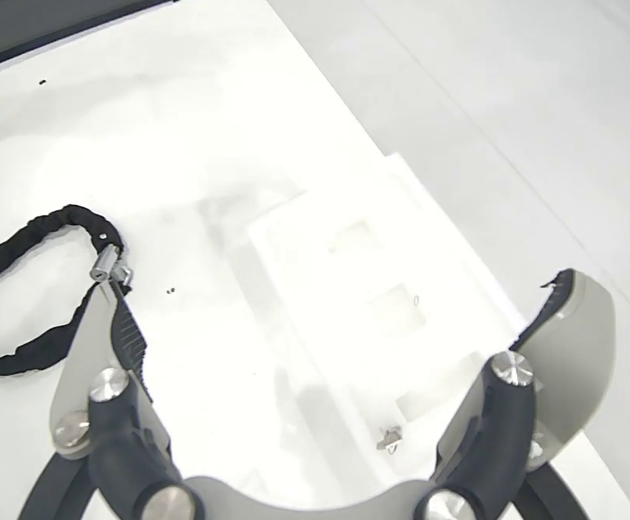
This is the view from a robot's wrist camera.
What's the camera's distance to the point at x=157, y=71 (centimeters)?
54.3 cm.
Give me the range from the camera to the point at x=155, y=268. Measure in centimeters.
43.5 cm.
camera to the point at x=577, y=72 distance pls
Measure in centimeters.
131.0 cm.
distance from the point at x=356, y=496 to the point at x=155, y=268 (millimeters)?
321 mm.
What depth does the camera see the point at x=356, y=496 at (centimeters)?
34.6 cm.
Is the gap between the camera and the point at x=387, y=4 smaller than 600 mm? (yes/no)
No.
